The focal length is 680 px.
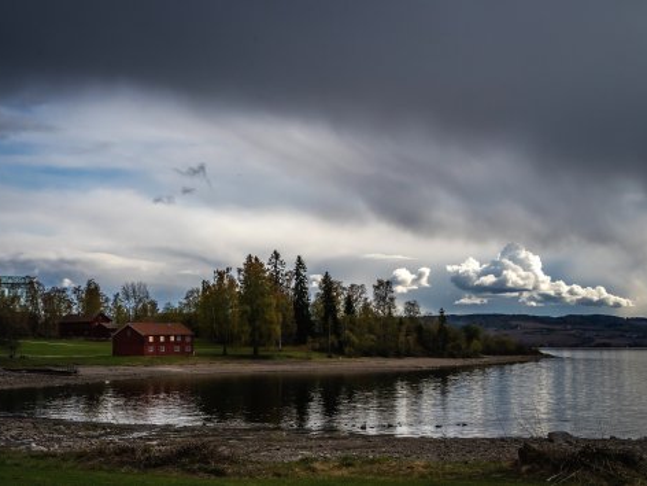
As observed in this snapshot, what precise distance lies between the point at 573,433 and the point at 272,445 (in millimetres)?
22611

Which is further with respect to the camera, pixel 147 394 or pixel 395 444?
pixel 147 394

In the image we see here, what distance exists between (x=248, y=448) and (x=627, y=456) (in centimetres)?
1753

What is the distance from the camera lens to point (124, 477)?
21398 mm

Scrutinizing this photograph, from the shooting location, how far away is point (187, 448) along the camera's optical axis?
25345 mm

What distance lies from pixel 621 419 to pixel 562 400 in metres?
15.0

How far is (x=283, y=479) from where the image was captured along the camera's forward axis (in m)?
22.1

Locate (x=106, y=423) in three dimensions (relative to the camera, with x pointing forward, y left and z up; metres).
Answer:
(44.96, 14.44, -12.00)

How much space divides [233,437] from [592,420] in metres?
29.8

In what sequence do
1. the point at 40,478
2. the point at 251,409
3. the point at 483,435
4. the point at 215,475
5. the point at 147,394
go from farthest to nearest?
the point at 147,394, the point at 251,409, the point at 483,435, the point at 215,475, the point at 40,478

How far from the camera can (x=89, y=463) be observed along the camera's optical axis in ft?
80.7

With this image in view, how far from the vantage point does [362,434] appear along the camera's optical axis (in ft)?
137

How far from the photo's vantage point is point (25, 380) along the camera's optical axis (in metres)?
72.7

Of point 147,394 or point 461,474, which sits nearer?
point 461,474

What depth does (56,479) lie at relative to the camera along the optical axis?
19.8 meters

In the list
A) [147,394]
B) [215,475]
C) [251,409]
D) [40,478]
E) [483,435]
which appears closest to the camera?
[40,478]

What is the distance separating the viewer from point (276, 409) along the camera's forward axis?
5493 centimetres

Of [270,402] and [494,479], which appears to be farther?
[270,402]

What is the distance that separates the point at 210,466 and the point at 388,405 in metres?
37.5

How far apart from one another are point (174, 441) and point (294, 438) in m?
6.93

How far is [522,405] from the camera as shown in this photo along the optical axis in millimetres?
62707

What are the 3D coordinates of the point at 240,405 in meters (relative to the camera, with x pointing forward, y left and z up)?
(56.61, 6.91, -13.53)

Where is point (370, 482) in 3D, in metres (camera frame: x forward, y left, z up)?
(21.54, -1.48, -7.53)
